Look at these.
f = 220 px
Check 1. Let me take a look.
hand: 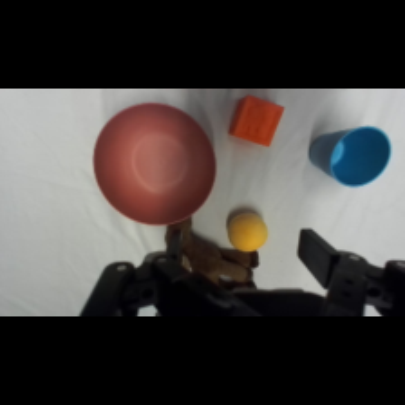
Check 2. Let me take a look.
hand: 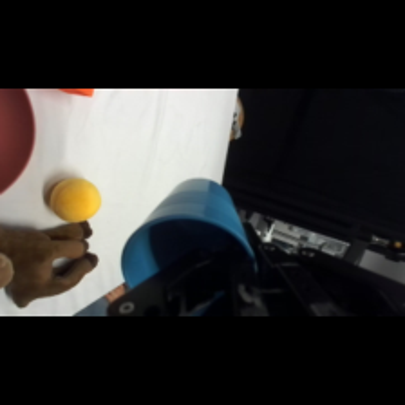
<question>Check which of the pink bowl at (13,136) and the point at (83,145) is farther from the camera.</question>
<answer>The point at (83,145).</answer>
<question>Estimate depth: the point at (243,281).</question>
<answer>~8.5 cm.</answer>
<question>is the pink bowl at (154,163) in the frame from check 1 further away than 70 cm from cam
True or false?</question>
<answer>False.</answer>
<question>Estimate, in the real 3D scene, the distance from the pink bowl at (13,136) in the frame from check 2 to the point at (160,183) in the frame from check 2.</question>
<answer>~29.8 cm.</answer>
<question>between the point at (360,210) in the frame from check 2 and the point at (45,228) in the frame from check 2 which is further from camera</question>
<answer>The point at (360,210) in the frame from check 2.</answer>
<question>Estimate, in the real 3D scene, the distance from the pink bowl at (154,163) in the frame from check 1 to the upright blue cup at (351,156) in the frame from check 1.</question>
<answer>~31.8 cm.</answer>
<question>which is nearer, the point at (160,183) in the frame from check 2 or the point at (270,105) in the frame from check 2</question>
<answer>The point at (160,183) in the frame from check 2.</answer>
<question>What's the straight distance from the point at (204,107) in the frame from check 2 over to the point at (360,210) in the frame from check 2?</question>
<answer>~78.0 cm.</answer>
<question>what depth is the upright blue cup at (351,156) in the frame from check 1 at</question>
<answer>~34.5 cm.</answer>
